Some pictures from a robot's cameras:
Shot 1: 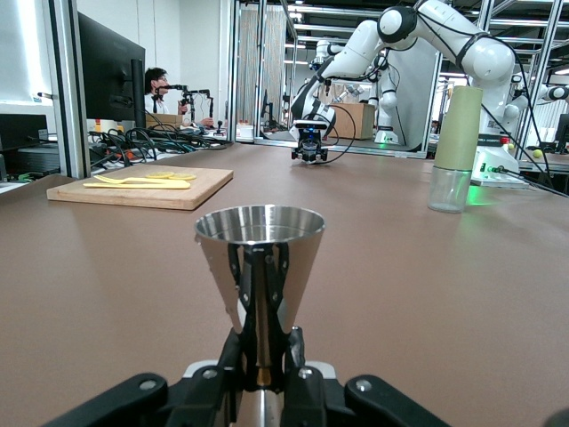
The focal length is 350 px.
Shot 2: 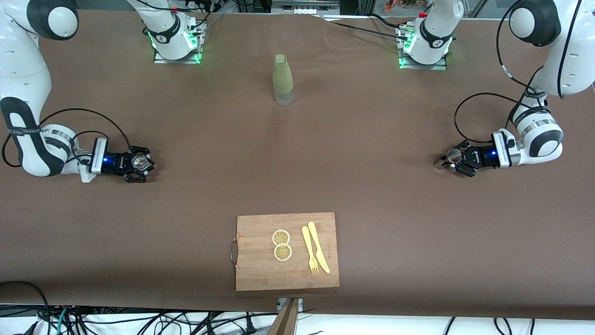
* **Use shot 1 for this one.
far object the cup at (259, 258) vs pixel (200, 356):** pixel (200, 356)
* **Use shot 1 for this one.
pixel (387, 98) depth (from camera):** 280.5 cm
